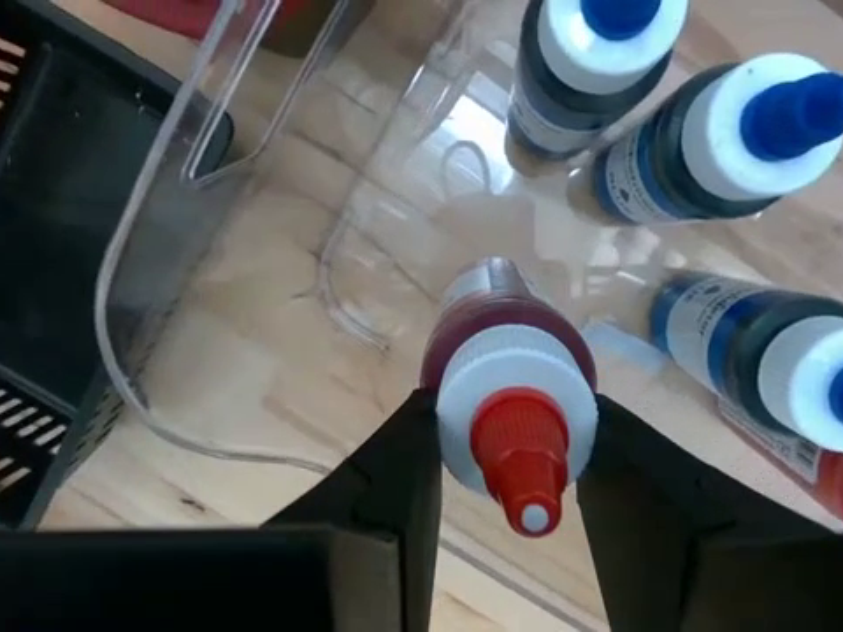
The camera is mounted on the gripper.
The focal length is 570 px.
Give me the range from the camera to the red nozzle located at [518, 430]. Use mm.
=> approx. 83 millimetres
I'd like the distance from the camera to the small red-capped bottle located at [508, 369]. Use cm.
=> approx. 9 centimetres
